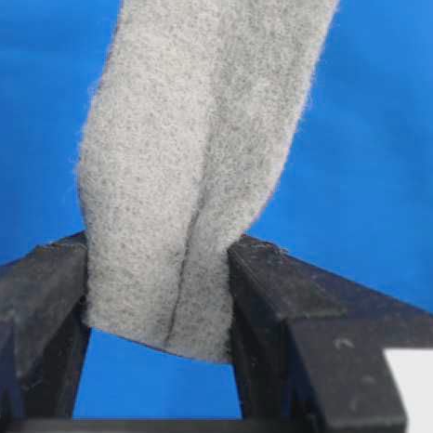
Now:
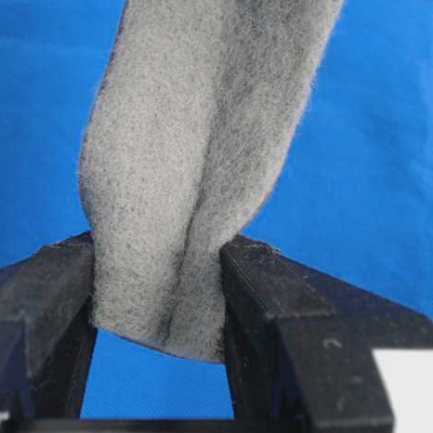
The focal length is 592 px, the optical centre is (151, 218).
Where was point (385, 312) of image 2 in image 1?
on the gripper
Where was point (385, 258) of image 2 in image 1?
[417, 268]
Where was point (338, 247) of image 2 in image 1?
[370, 256]
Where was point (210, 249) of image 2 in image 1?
moved
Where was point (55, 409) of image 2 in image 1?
on the gripper
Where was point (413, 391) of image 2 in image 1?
on the gripper
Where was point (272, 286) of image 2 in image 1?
on the gripper
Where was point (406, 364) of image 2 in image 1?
on the gripper
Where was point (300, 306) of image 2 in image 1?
on the gripper
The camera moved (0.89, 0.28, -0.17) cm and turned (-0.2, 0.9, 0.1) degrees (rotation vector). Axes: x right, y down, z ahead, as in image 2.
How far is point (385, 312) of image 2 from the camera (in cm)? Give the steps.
In image 1: it moves with the camera, so can't triangulate
Depth by eye: about 9.5 cm
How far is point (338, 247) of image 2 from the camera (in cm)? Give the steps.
In image 1: (370, 256)
Lens distortion: small
With the camera's turn undone = (370, 256) rotated by (0.2, -0.9, -0.1) degrees = (360, 253)
Disparity in x = 360 - 338 = 22 px
Pixels from centre = 360 - 151 = 209 px
Depth = (focal length * move right - pixels from centre * move ahead) / disparity = (592 * 0.89 - 209 * (-0.17)) / 22 = (526.88 - (-35.53)) / 22 = 562.41 / 22 = 25.6 cm
